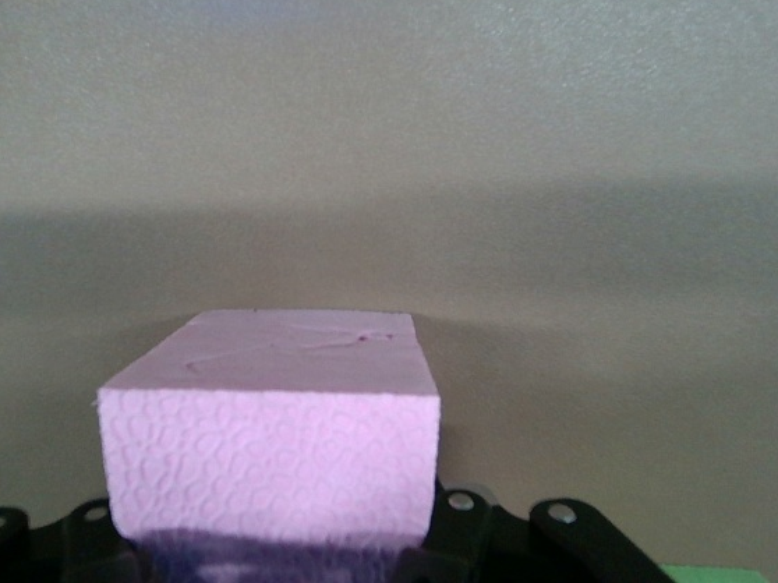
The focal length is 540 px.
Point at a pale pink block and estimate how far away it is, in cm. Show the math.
Location: (272, 426)
Edges: (100, 422), (436, 429)
Size in the image = sqrt((436 - 100)^2 + (429 - 422)^2) = 336 px
Real size: about 6.1 cm
Depth = focal length * real size / size in the image = 540 * 6.1 / 336 = 9.8 cm
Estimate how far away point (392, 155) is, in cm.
14.8
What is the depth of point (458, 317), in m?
0.158
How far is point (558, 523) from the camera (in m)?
0.102
